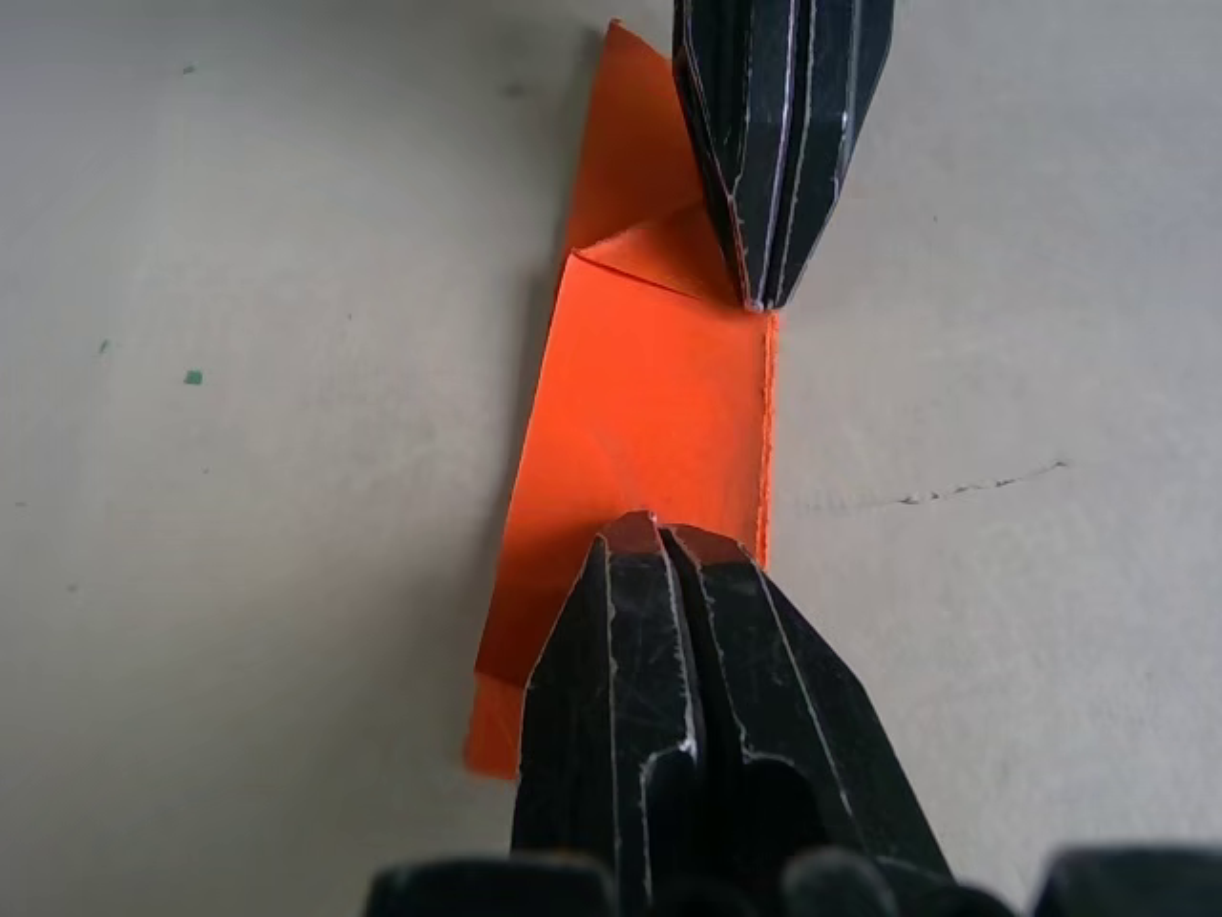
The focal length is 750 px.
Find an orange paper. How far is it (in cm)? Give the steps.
Position in the image: (652, 419)
Edges: (537, 395), (771, 443)
Span in pixels = √((771 - 537)² + (443 - 395)²) = 239 px
True span ≈ 3.7 cm
Distance = focal length × true span / span in pixels = 750 × 3.7 / 239 = 11.6 cm
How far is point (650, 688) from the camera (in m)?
0.06
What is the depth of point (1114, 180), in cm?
14.6
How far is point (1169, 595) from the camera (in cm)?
10.9
